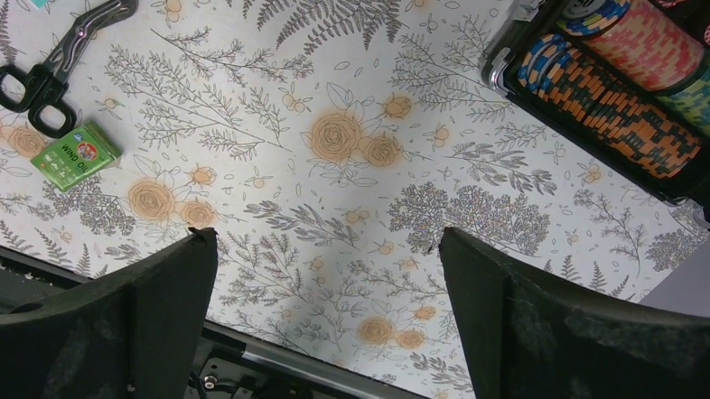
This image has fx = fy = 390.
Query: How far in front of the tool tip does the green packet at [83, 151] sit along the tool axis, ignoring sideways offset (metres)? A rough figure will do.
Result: 0.14 m
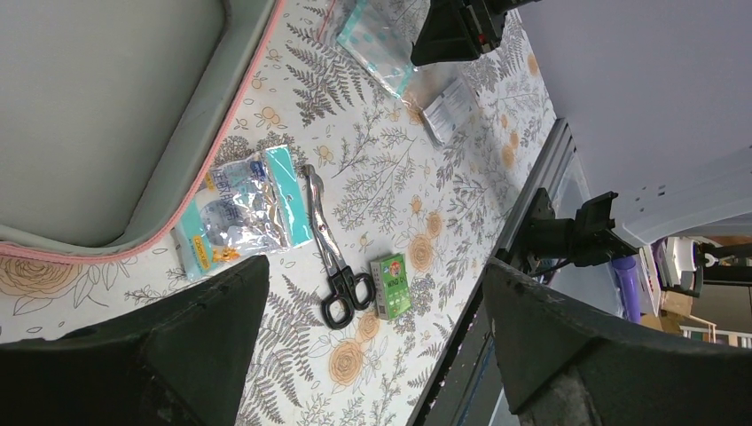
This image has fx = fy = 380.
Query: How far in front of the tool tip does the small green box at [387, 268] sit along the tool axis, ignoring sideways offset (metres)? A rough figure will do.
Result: 0.12 m
